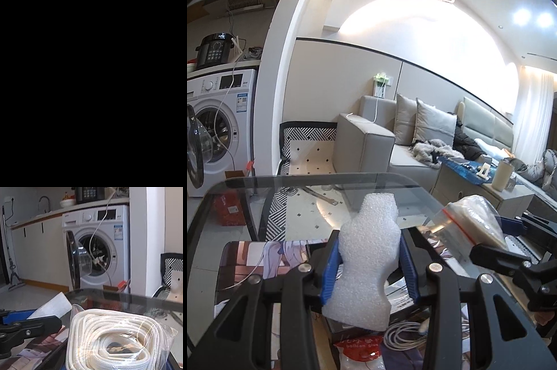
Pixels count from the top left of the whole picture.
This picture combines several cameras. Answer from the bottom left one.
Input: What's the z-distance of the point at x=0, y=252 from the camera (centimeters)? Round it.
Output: 219
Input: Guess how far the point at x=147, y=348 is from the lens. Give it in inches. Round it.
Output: 4
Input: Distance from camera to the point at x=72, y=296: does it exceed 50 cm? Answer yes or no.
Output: Yes
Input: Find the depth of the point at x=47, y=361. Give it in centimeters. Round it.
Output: 24
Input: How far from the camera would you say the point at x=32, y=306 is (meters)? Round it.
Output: 1.64
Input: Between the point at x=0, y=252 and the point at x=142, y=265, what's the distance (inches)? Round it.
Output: 79
